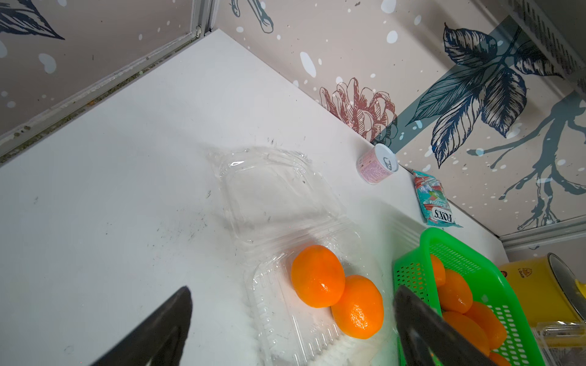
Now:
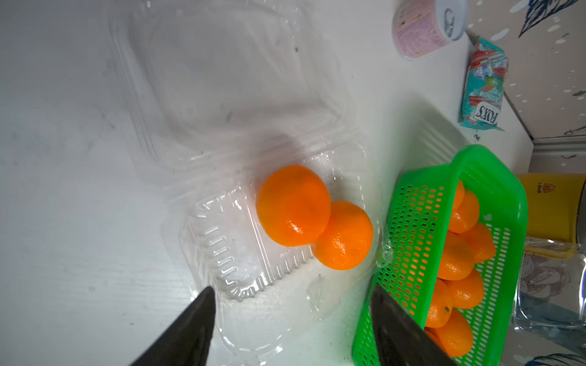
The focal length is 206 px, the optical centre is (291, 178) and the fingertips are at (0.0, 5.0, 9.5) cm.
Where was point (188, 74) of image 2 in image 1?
[248, 197]
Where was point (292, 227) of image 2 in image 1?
[319, 283]
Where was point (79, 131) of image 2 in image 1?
[188, 227]
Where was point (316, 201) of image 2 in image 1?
[333, 266]
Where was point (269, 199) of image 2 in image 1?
[300, 264]
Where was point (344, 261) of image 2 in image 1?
[364, 324]
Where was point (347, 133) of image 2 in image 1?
[343, 224]
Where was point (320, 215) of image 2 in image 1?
[338, 277]
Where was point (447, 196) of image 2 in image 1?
[425, 263]
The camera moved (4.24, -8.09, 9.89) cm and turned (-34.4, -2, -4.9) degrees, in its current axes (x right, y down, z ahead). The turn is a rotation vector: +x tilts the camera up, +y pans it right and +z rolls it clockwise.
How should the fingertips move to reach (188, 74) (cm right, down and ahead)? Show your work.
Same point in image 1: (248, 197)
Lens distortion: small
Without the rotation = (248, 197) rotated by (34.4, 2, 4.9) degrees = (254, 59)
Disparity in x = 254 − 188 = 66 px
Pixels from centre = 254 − 291 = -37 px
Depth = (focal length × move right − pixels from centre × move ahead) / disparity = (206 × 4.24 − (-37) × 9.89) / 66 = (873.44 − (-365.93)) / 66 = 1239.37 / 66 = 18.8 cm
Right of the camera ≈ -9.4 cm
Down from the camera ≈ -8.9 cm
From the fingertips = (right, down, depth) − fingertips = (-9.4, -8.9, 18.8) − (0.0, 5.0, 9.5) = (-9.4, -13.9, 9.3) cm
Between the fingers? no
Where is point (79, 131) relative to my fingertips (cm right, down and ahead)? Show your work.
Same point in image 1: (188, 227)
Lens distortion: small
Without the rotation = (188, 227) rotated by (34.4, 2, 4.9) degrees = (193, 90)
Disparity in x = 193 − 79 = 114 px
Pixels from centre = 193 − 291 = -98 px
Depth = (focal length × move right − pixels from centre × move ahead) / disparity = (206 × 4.24 − (-98) × 9.89) / 114 = (873.44 − (-969.22)) / 114 = 1842.66 / 114 = 16.2 cm
Right of the camera ≈ -16.7 cm
Down from the camera ≈ -3.4 cm
From the fingertips = (right, down, depth) − fingertips = (-16.7, -3.4, 16.2) − (0.0, 5.0, 9.5) = (-16.7, -8.4, 6.7) cm
Between the fingers? no
